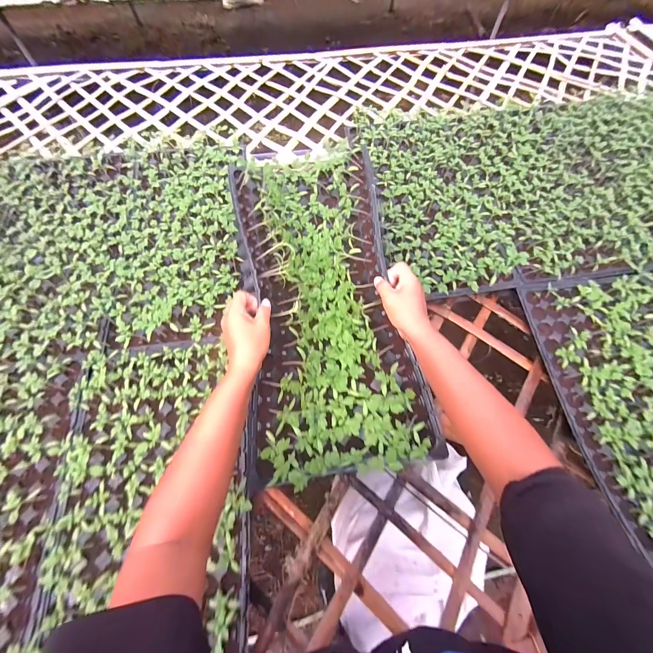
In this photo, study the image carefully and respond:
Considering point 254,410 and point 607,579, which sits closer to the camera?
point 607,579

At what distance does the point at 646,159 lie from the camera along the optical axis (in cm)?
73.0

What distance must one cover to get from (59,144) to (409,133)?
103.0 cm

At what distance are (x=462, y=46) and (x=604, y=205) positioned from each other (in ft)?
3.311

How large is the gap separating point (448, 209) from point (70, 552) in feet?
2.960

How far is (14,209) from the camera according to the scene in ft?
2.178

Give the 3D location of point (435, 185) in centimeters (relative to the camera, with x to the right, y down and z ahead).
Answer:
(26.0, -33.5, 69.5)

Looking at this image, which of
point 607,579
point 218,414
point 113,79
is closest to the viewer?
point 607,579

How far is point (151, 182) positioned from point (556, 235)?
0.938 metres

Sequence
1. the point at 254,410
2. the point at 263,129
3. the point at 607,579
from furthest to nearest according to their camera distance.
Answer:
the point at 263,129, the point at 254,410, the point at 607,579

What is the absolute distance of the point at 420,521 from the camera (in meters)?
0.772

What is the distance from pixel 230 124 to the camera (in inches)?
37.86

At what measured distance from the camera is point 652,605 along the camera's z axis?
0.604 ft

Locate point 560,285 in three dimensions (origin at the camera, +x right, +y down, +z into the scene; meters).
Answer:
(0.515, -0.090, 0.645)

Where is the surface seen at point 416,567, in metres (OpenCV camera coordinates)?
(0.223, 0.601, 0.728)

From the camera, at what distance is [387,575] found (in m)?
0.725

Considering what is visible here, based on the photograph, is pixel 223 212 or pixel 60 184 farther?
pixel 60 184

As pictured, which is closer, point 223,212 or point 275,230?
point 275,230

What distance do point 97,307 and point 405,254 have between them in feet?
2.025

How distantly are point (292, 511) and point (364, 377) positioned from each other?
26.7 centimetres

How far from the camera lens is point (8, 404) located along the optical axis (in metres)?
0.482

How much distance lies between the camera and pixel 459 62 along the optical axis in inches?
44.29

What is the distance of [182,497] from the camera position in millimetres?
286
